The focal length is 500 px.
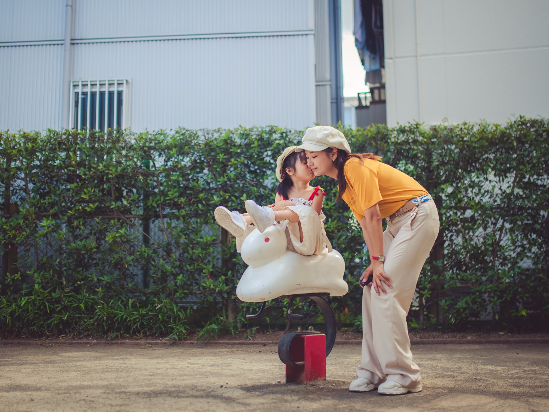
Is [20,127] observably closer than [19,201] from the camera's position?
No

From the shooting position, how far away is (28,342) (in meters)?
5.30

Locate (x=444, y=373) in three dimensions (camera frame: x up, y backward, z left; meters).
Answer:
(-1.23, -3.66, -1.24)

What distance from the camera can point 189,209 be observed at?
5.74m

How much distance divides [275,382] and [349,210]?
2721mm

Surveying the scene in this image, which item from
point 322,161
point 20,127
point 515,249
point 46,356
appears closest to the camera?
point 322,161

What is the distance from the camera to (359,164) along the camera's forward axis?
2.97m

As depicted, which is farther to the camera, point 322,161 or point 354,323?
point 354,323

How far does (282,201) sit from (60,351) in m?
3.05

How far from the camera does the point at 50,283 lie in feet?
18.5

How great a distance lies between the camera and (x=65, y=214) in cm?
576

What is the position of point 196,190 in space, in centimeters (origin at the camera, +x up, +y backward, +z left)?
(18, -570, 90)

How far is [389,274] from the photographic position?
9.46ft

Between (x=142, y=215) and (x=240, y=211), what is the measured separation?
1164 mm

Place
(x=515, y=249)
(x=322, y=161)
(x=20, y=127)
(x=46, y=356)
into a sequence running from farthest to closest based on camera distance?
(x=20, y=127)
(x=515, y=249)
(x=46, y=356)
(x=322, y=161)

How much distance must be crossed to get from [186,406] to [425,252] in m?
1.61

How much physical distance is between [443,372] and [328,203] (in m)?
2.33

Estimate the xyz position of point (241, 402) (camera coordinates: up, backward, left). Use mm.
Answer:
(-1072, -2713, 181)

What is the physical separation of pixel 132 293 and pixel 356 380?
11.6 feet

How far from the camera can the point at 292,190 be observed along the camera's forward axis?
11.3ft

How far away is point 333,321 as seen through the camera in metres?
3.43

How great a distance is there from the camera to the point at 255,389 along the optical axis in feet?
9.98

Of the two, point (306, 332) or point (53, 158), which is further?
point (53, 158)
